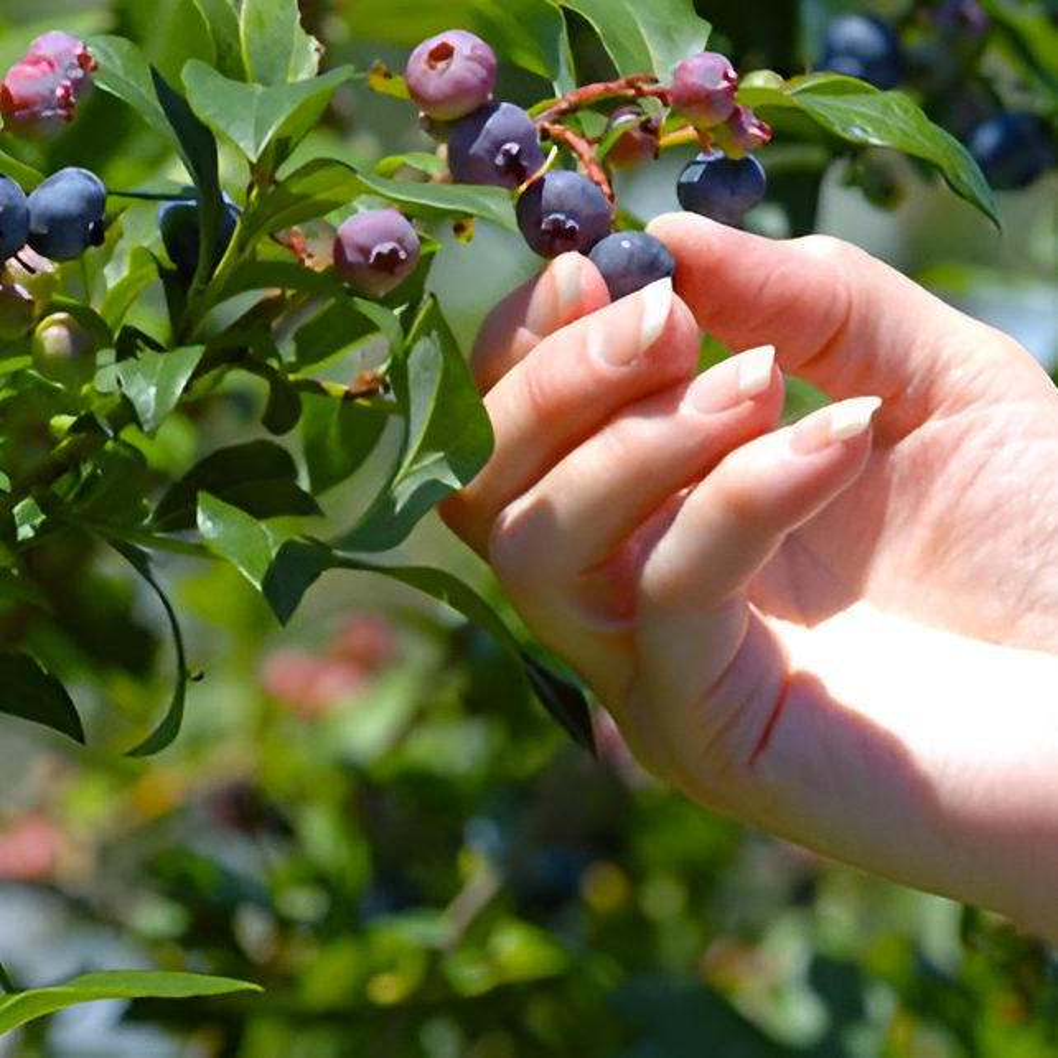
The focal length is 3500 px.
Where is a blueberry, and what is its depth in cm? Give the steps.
Position in the image: (562, 213)
Edges: (518, 215), (610, 213)
Apparent size = sqrt((610 - 518)^2 + (215 - 213)^2) = 92 px
True size ≈ 1.4 cm
Depth = focal length * true size / apparent size = 3500 * 1.4 / 92 = 53.3 cm
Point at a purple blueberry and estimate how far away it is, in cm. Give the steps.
Position in the image: (495, 147)
Edges: (449, 154), (539, 139)
Apparent size = sqrt((539 - 449)^2 + (154 - 139)^2) = 91 px
True size ≈ 1.4 cm
Depth = focal length * true size / apparent size = 3500 * 1.4 / 91 = 53.8 cm
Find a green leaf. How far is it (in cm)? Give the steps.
Position in the image: (449, 594)
Edges: (280, 547), (587, 706)
Apparent size = sqrt((587 - 280)^2 + (706 - 547)^2) = 346 px
True size ≈ 5.5 cm
Depth = focal length * true size / apparent size = 3500 * 5.5 / 346 = 55.6 cm
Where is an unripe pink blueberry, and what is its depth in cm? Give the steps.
Position in the image: (450, 74)
Edges: (416, 102), (488, 46)
Apparent size = sqrt((488 - 416)^2 + (102 - 46)^2) = 91 px
True size ≈ 1.4 cm
Depth = focal length * true size / apparent size = 3500 * 1.4 / 91 = 53.8 cm
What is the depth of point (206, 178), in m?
0.524
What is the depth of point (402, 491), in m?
0.528
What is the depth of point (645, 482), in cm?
53.3
